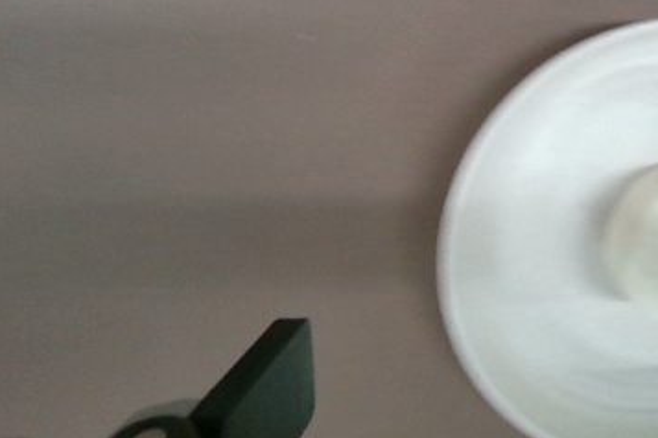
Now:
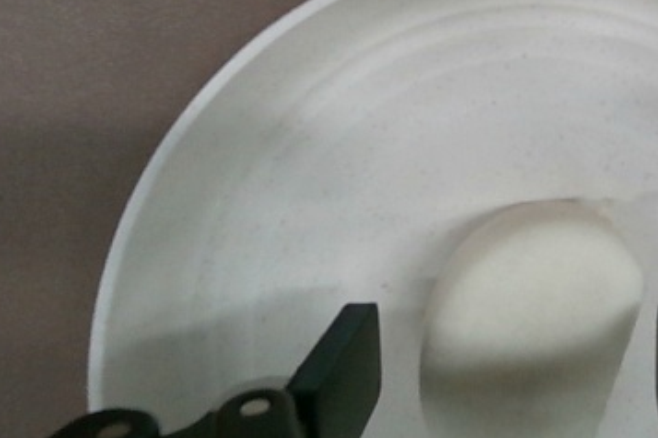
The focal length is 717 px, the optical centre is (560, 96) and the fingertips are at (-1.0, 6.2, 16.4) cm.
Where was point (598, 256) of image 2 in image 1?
out of view
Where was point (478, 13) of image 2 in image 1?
[655, 53]
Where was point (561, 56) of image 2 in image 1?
out of view
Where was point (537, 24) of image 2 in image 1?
out of view
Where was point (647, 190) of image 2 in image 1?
out of view
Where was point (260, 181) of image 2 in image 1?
[524, 142]
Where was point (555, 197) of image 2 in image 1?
out of view
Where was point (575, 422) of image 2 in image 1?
out of view
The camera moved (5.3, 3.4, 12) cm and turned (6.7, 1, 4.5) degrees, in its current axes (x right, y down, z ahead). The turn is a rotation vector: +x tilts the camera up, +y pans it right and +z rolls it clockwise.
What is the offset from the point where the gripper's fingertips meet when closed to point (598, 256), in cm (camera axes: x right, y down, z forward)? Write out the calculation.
Same point in image 1: out of view, so can't triangulate
Depth by eye ≈ 16.0 cm
Right of the camera = (x - centre x) * depth / focal length = (598 - 560) * 16.0 / 717 = 0.8 cm
Down from the camera = (y - centre y) * depth / focal length = (256 - 96) * 16.0 / 717 = 3.6 cm
From the fingertips = (right, down, depth) - fingertips = (0.8, 3.6, 16.0) - (-1.0, 6.2, 16.4) = (1.8, -2.6, -0.4) cm
Between the fingers? no
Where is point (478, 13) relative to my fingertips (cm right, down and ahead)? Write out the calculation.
Same point in image 1: (655, 53)
Lens distortion: small
Without the rotation = (655, 53) rotated by (-6.7, -1, -4.5) degrees = (642, 130)
Parallax in x = 642 - 478 = 164 px
Pixels from centre = 642 - 560 = 82 px
Depth = (focal length * move right - pixels from centre * move ahead) / parallax = (717 * 5.3 - 82 * 12) / 164 = (3800.1 - 984) / 164 = 2816.1 / 164 = 17.2 cm
Right of the camera = (x - centre x) * depth / focal length = (478 - 560) * 17.2 / 717 = -2.0 cm
Down from the camera = (y - centre y) * depth / focal length = (13 - 96) * 17.2 / 717 = -2.0 cm
From the fingertips = (right, down, depth) - fingertips = (-2.0, -2.0, 17.2) - (-1.0, 6.2, 16.4) = (-1.0, -8.2, 0.8) cm
Between the fingers? no
